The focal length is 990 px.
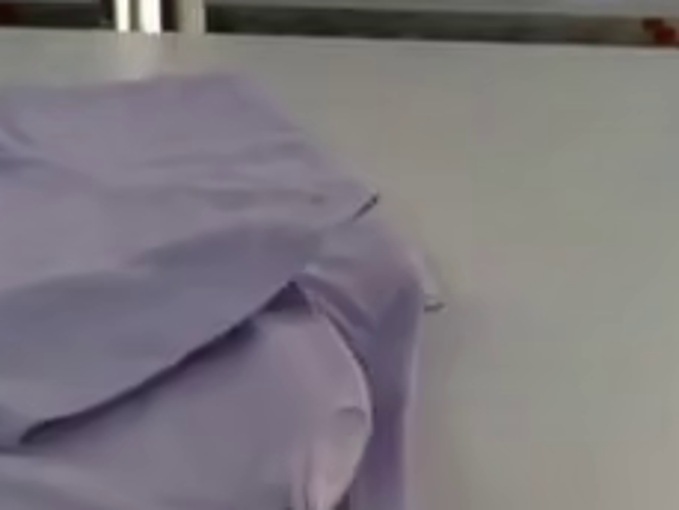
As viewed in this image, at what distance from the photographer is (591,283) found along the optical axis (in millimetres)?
407

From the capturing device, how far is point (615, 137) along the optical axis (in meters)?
0.545

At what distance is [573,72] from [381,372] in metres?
0.368

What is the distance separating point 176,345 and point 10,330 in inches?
2.09

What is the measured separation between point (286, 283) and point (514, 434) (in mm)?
98

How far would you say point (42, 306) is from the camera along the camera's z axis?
1.051 feet

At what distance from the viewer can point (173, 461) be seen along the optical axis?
0.904ft

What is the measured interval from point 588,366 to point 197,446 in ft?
0.492

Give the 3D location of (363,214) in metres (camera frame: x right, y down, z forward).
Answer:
(0.009, -0.016, 0.427)

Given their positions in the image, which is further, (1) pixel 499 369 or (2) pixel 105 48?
(2) pixel 105 48

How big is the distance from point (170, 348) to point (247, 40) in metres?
0.385

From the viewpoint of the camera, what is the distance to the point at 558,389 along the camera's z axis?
340mm

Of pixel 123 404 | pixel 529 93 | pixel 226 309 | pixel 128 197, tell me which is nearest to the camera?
pixel 123 404

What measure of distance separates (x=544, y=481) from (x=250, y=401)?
3.64 inches

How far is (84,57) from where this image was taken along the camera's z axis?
614 mm

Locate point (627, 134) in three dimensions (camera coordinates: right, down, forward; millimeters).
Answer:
(156, -64, 550)

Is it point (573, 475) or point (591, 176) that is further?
point (591, 176)

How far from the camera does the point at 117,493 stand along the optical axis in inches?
10.40

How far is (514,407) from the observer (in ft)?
1.083

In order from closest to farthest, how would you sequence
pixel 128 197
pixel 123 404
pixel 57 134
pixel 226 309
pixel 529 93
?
pixel 123 404
pixel 226 309
pixel 128 197
pixel 57 134
pixel 529 93

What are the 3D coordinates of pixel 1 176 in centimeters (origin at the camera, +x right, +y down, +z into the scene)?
(-15.3, -3.5, 44.0)

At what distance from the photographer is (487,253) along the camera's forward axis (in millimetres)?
422

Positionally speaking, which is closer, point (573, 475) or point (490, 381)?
point (573, 475)
